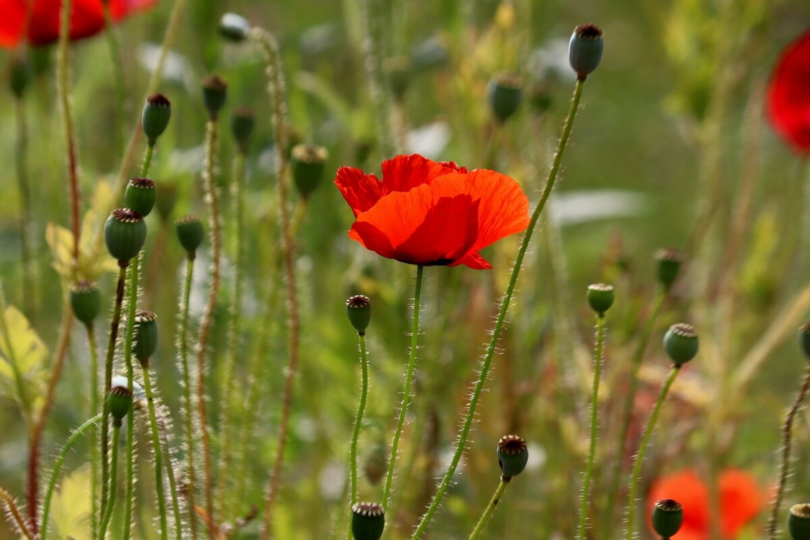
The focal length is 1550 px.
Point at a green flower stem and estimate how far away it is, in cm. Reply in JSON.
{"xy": [231, 333], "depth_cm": 54.8}
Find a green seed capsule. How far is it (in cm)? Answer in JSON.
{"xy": [308, 167], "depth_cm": 55.0}
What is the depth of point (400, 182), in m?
0.50
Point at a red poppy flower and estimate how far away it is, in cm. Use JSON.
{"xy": [432, 210], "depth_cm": 46.5}
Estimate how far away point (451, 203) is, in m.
0.47
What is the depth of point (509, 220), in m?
0.47
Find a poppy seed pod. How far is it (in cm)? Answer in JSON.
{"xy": [586, 49], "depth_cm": 44.9}
